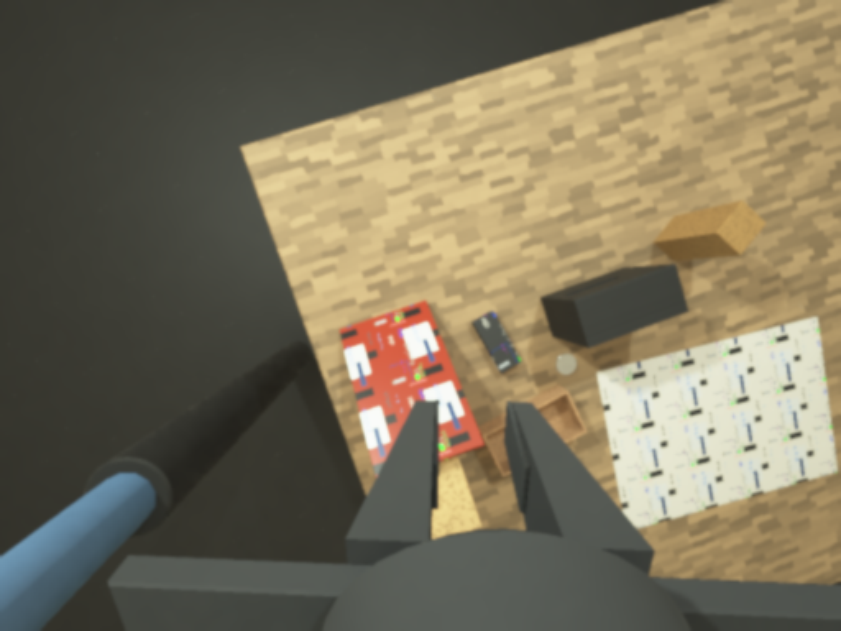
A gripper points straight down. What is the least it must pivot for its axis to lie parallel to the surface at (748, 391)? 90 deg
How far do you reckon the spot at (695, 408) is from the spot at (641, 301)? 21.2 centimetres
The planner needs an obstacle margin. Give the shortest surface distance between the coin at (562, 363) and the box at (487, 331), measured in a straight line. 4.6 centimetres
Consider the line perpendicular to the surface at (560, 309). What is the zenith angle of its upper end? 90 deg
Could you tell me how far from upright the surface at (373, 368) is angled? 52 deg
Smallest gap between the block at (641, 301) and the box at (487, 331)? 4.8 centimetres
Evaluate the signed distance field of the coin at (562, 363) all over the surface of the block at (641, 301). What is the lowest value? 2.4 centimetres
